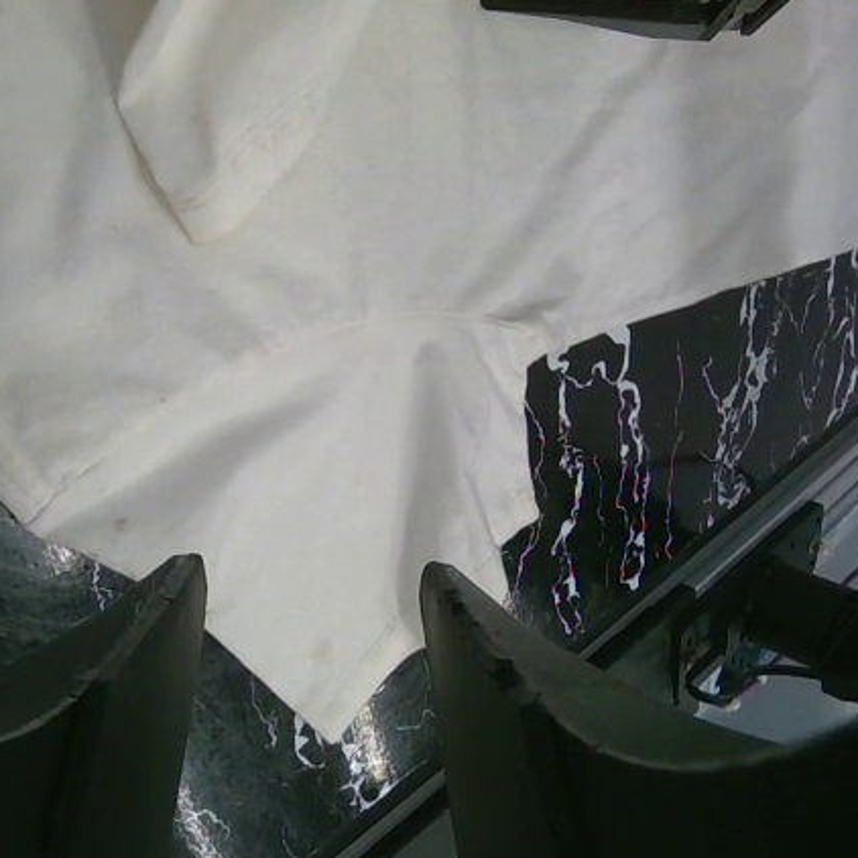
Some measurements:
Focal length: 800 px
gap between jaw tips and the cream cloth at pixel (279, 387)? roughly 13.6 centimetres
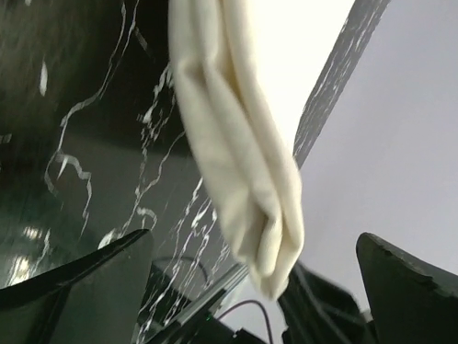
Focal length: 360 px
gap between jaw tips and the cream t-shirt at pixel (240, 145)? roughly 4.3 centimetres
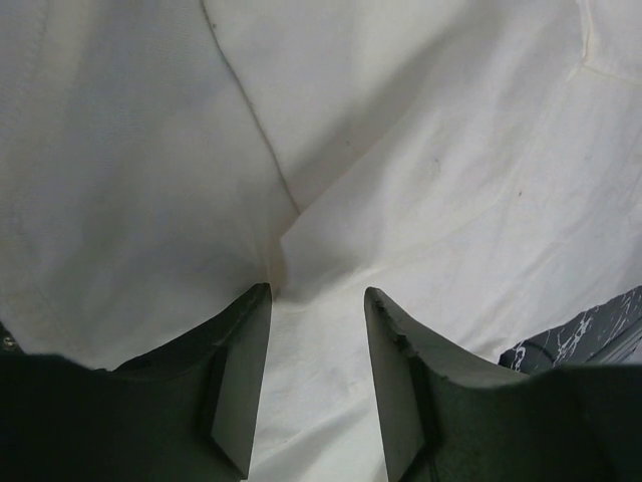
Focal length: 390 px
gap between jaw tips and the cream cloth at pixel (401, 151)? roughly 6.5 centimetres
